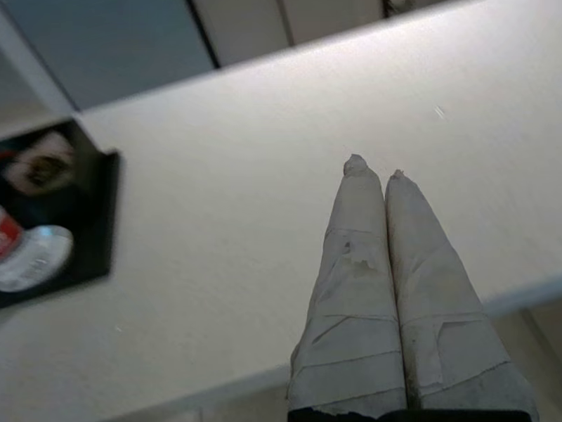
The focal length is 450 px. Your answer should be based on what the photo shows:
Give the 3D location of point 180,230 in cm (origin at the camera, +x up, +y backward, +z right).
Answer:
(-2.6, -63.1, -13.3)

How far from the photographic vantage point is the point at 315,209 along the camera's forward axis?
0.59 meters

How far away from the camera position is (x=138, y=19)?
182.5cm

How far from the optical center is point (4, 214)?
581mm

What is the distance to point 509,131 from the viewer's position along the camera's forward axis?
0.58 meters

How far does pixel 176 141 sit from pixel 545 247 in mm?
569

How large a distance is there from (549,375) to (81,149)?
3.987 feet

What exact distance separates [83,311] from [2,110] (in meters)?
2.74

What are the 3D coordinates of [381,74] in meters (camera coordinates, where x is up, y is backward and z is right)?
(0.227, -0.738, 0.168)

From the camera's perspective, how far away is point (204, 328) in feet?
1.70

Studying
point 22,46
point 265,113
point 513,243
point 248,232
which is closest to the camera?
point 513,243

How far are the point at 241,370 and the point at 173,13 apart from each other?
1.68 metres

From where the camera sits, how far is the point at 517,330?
119.2 centimetres

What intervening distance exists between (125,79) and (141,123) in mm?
1276

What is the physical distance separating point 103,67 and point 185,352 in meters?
1.71

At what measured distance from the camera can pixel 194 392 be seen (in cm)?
47.2

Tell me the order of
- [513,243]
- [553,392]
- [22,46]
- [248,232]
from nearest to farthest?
1. [513,243]
2. [248,232]
3. [553,392]
4. [22,46]

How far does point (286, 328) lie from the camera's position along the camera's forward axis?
49.0cm

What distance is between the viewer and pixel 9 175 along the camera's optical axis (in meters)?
0.66

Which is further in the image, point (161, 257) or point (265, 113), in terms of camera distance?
point (265, 113)

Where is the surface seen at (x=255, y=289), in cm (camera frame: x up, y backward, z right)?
(-9.1, -53.3, -2.8)

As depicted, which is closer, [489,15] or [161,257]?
[161,257]

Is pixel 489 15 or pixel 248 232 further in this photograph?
pixel 489 15
